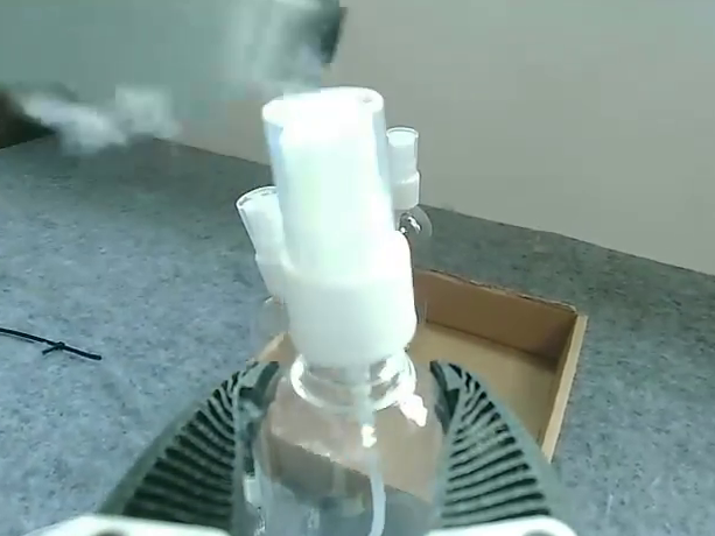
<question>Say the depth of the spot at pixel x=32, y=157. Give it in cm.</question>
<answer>61.1 centimetres</answer>
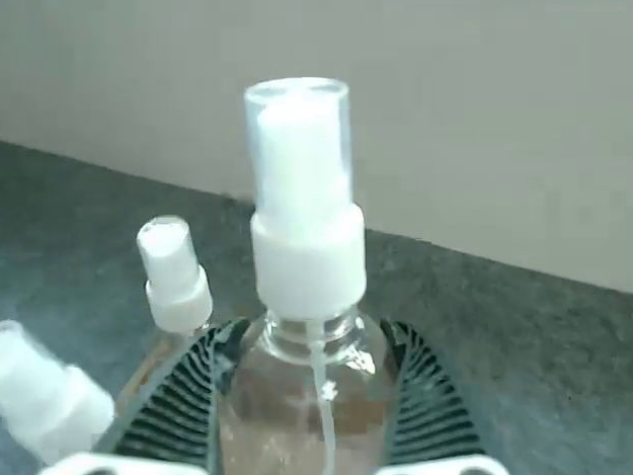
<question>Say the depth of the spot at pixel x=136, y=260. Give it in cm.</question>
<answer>35.5 centimetres</answer>
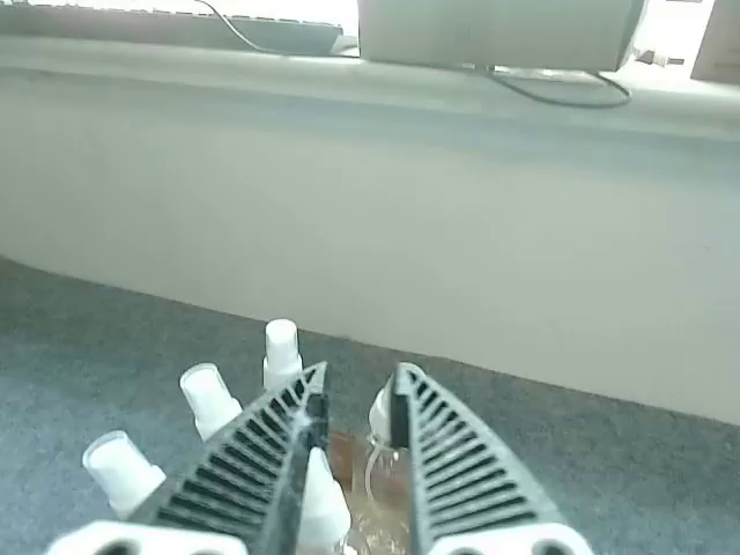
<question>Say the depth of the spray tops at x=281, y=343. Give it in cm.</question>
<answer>28.7 centimetres</answer>
